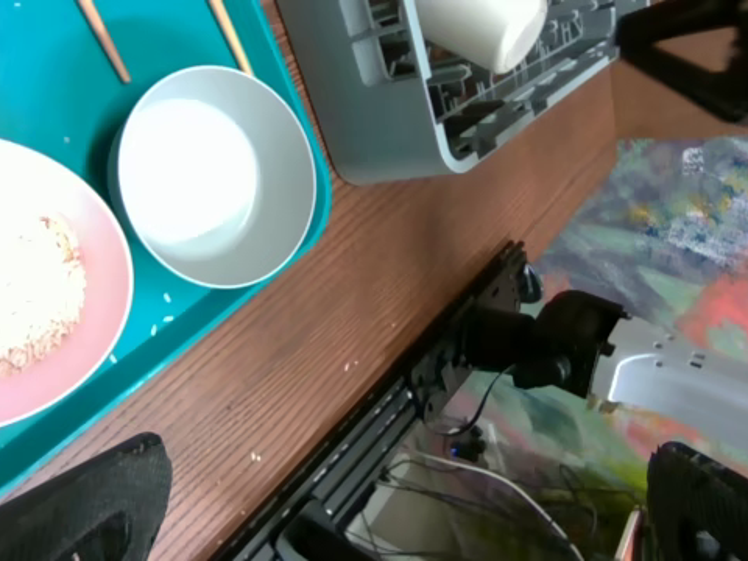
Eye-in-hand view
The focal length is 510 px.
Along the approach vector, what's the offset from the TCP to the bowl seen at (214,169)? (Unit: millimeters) Approximately 244 millimeters
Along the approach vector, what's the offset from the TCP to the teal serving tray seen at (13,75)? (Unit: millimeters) Approximately 185 millimeters
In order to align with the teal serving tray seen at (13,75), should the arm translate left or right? Left
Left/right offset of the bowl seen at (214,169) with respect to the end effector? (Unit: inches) Left by 4.9 inches
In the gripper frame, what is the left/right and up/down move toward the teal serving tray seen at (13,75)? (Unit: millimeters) Left by 189 millimeters, then up by 56 millimeters
